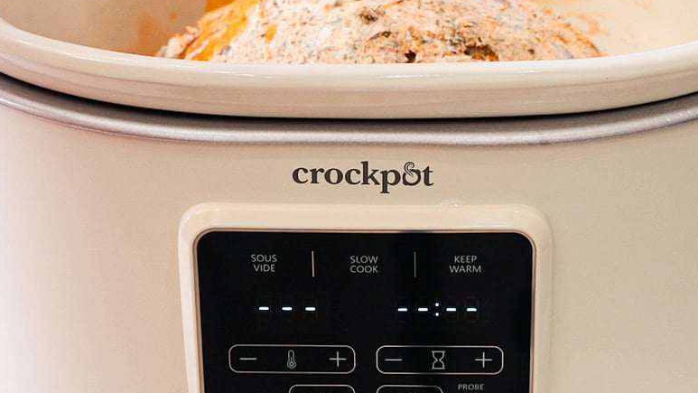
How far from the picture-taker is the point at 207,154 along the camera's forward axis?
1.61ft

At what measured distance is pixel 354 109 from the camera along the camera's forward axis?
1.55 ft

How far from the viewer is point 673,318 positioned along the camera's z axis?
1.74 ft

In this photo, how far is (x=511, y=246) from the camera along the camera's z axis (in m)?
0.50

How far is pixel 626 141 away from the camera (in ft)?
1.59

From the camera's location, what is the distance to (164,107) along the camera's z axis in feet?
1.60

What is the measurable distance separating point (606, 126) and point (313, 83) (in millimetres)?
128

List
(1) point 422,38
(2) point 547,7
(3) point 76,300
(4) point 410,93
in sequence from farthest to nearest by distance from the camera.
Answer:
(2) point 547,7, (1) point 422,38, (3) point 76,300, (4) point 410,93

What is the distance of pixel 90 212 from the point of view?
52cm

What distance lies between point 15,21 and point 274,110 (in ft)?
0.99

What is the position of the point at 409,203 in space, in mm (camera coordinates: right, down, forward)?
(27, 3, 496)

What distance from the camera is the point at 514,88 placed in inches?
18.1

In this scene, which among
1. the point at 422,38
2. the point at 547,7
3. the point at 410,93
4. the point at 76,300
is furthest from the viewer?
the point at 547,7

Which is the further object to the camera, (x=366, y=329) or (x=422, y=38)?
(x=422, y=38)

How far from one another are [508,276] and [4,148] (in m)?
0.24

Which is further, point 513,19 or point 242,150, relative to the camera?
point 513,19

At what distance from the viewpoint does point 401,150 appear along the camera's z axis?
0.48 metres

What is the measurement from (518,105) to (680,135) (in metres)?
0.08

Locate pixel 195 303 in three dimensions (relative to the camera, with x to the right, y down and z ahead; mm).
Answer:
(-71, 49, 526)

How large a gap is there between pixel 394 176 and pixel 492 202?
0.05 m

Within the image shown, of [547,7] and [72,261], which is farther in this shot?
[547,7]

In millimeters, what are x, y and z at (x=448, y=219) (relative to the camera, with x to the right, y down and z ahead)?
(44, 10, 496)

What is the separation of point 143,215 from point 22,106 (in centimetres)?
7
